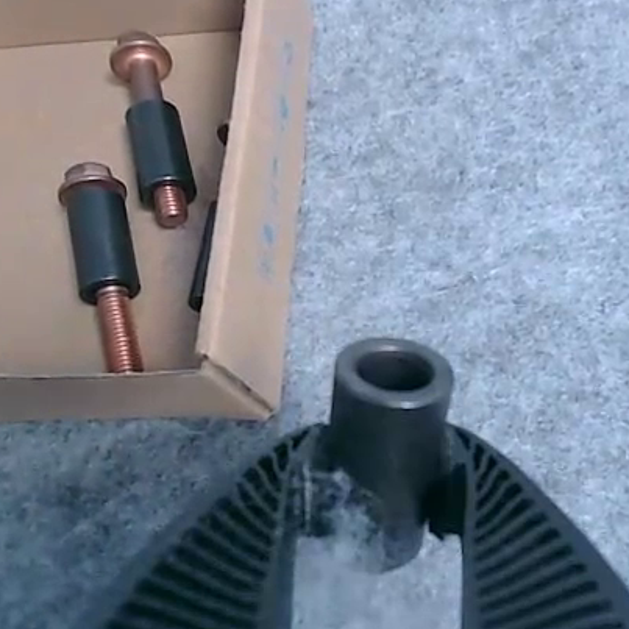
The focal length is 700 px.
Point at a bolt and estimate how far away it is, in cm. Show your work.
Location: (91, 192)
Edge pixels: (77, 272), (134, 263)
Size in pixels = √((134 − 77)² + (272 − 263)²) = 58 px
True size ≈ 1.7 cm
Depth = focal length × true size / size in pixels = 700 × 1.7 / 58 = 20.5 cm
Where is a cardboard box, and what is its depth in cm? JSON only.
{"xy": [14, 19], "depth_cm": 26.1}
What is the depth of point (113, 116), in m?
0.257
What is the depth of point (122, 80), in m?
0.251
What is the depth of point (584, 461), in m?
0.195
